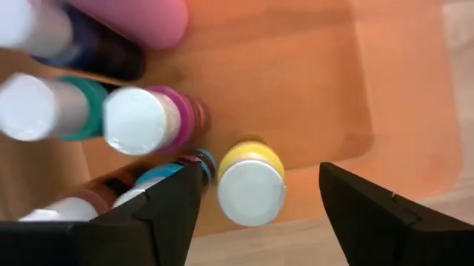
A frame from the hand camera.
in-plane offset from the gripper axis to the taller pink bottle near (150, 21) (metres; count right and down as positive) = (-0.06, -0.07)
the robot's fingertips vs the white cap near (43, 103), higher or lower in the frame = lower
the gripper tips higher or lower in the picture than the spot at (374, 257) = higher
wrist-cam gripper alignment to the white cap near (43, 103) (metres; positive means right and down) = (-0.09, -0.03)
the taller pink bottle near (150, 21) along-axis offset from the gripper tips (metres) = 0.06
